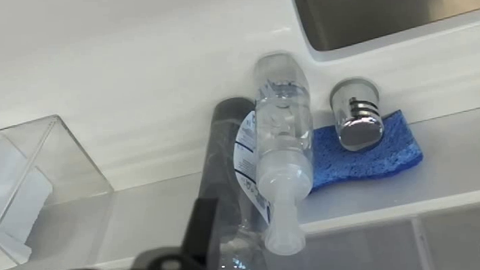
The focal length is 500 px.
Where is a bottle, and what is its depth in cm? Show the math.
Location: (283, 116)
Edge pixels: (258, 154), (311, 153)
Size in pixels = √((311 − 258)² + (154 − 153)²) = 53 px
True size ≈ 4.1 cm
Depth = focal length × true size ÷ size in pixels = 500 × 4.1 ÷ 53 = 38.7 cm
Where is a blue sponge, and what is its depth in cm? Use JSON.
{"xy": [343, 165], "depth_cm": 44.1}
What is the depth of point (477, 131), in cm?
45.1
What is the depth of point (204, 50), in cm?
43.9
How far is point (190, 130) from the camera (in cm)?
49.9
